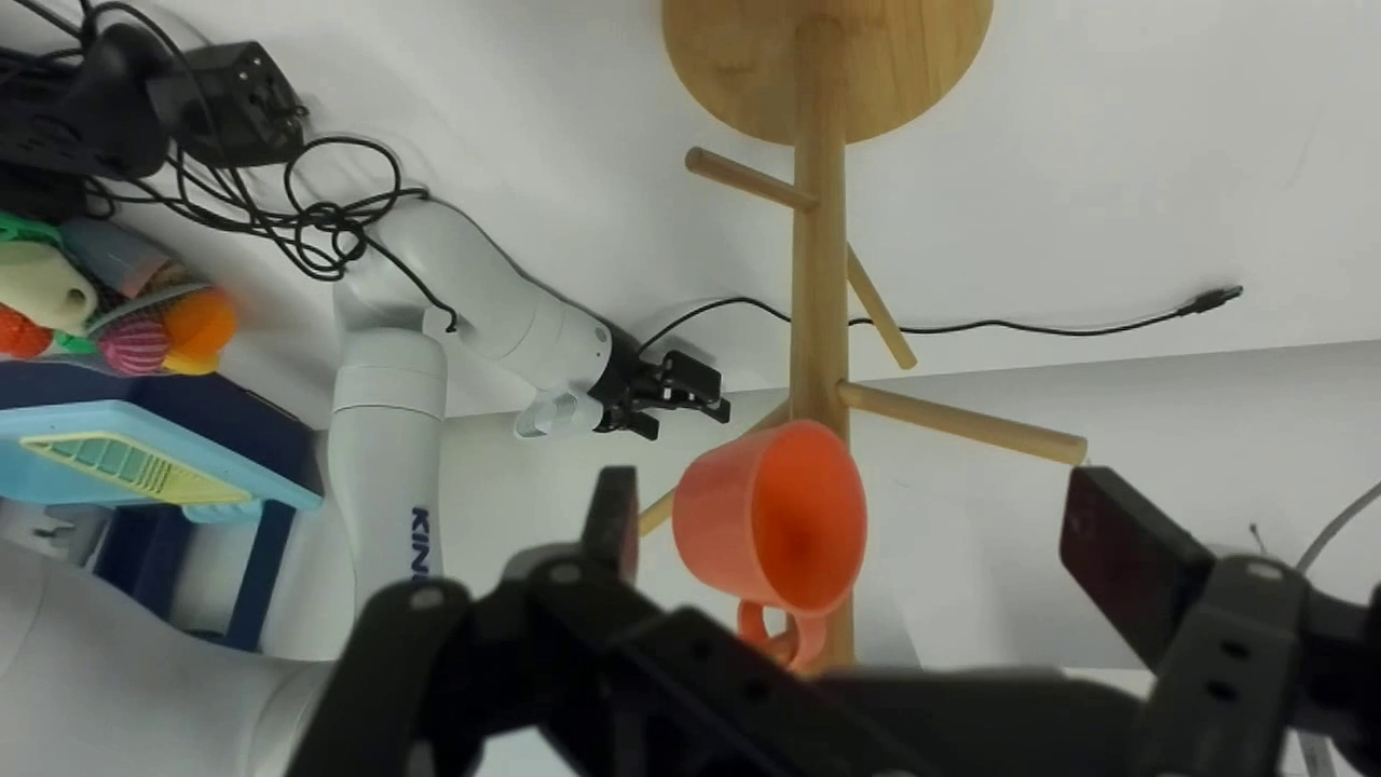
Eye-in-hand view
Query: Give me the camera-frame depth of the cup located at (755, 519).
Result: roughly 9 inches
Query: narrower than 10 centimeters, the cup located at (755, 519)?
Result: yes
